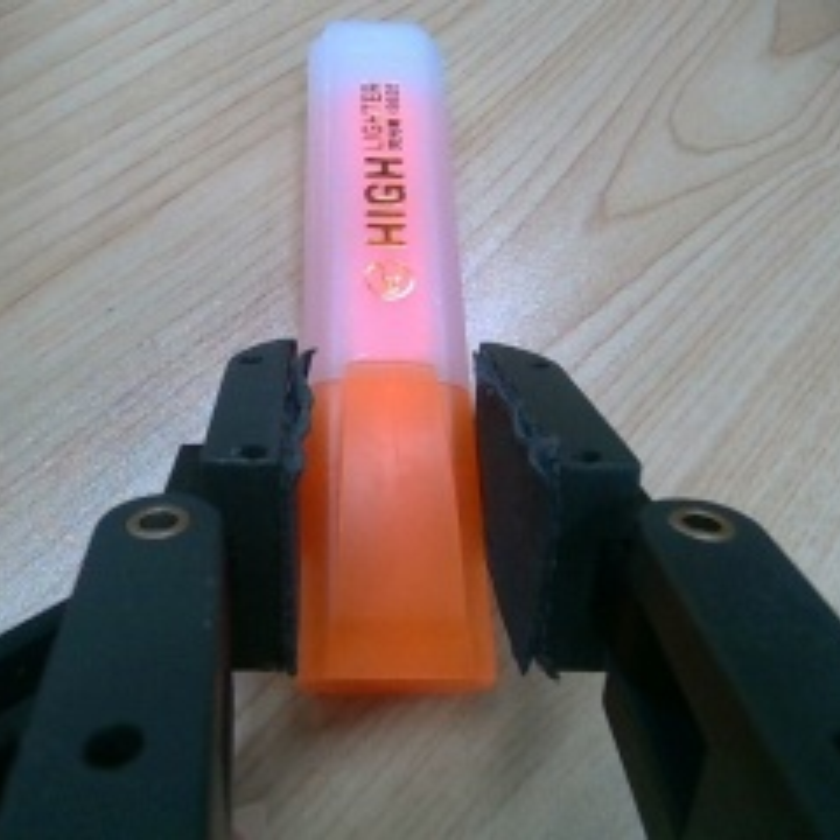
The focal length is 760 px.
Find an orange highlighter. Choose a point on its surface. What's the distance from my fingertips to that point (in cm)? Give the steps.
Where the fingertips would meet: pixel (407, 434), depth ≈ 11.2 cm
Orange highlighter: pixel (393, 575), depth ≈ 8.6 cm
Forward = object depth − fingertip depth = 8.6 − 11.2 = -2.6 cm
Right of the fingertips ≈ -0.4 cm
Down from the fingertips ≈ 1.6 cm
Total distance = √(forward² + right² + down²) = √((-2.6)² + (-0.4)² + 1.6²) = 3.1 cm
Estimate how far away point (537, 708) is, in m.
0.100
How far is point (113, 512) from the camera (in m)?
0.076
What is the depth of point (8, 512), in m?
0.108
